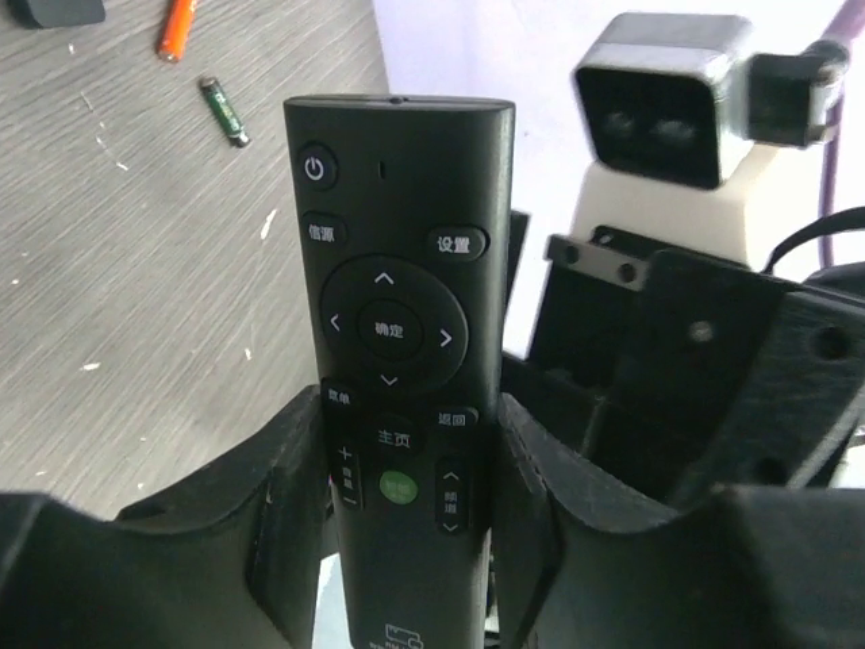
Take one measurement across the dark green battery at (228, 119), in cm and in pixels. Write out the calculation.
True size: about 4.4 cm
Edges: (204, 77), (243, 146)
Size in pixels = sqrt((243 - 204)^2 + (146 - 77)^2) = 79 px
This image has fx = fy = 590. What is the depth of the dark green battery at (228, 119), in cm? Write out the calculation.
Distance from the camera = focal length * true size / size in pixels = 590 * 4.4 / 79 = 32.9 cm
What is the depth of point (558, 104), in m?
0.610
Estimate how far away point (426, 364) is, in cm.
10.7
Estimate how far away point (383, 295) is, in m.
0.103
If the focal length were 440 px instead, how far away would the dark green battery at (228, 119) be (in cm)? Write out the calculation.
Distance from the camera = focal length * true size / size in pixels = 440 * 4.4 / 79 = 24.5 cm
